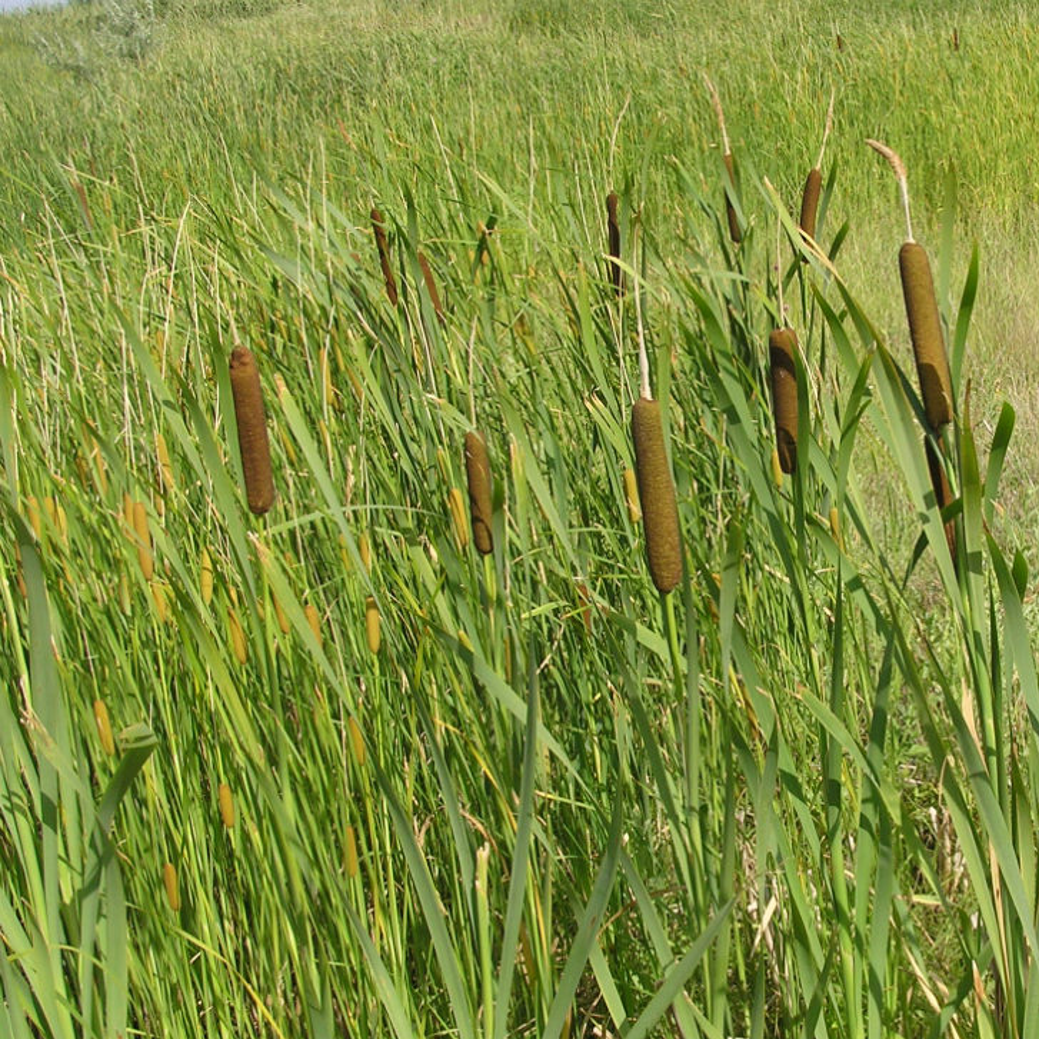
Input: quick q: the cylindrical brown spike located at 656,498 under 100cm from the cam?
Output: Nope
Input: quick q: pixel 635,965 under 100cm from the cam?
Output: Nope
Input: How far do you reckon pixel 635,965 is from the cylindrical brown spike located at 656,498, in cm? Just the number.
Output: 89.9
